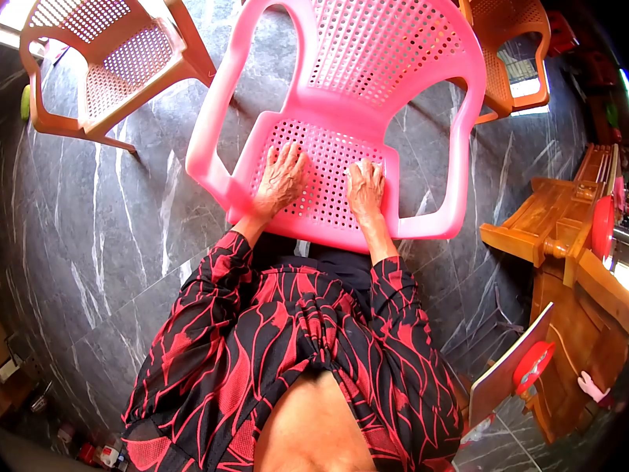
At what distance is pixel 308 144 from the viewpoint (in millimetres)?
526

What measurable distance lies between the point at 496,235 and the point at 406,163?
57.2 cm

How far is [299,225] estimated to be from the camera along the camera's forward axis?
19.88 inches

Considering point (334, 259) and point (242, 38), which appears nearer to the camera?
point (242, 38)

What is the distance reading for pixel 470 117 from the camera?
13.68 inches

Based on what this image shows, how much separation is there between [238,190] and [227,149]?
0.423m

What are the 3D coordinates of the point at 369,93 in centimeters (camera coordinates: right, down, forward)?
(12.6, -30.8, 45.4)

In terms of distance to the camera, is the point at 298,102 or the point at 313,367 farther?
the point at 298,102

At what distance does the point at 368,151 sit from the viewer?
55.0 centimetres

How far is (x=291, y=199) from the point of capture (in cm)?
47.8

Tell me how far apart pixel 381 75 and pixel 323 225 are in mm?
344

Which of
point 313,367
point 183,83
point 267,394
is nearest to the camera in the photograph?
point 267,394

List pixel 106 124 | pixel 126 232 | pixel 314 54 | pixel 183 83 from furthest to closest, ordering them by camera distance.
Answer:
pixel 126 232 > pixel 183 83 > pixel 106 124 > pixel 314 54

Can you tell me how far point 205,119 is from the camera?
10.90 inches

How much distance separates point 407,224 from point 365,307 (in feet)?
0.649

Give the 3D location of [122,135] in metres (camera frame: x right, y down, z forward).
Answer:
(-0.776, -0.418, 0.697)

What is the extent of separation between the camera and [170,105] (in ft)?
2.346

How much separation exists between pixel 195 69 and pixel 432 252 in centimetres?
113.5

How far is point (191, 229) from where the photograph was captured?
827 millimetres

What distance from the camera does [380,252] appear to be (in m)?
0.449

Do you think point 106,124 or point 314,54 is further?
point 106,124

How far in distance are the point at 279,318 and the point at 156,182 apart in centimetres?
80.2

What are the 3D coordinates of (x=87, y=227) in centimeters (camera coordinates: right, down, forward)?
(-105.7, -4.0, 75.5)
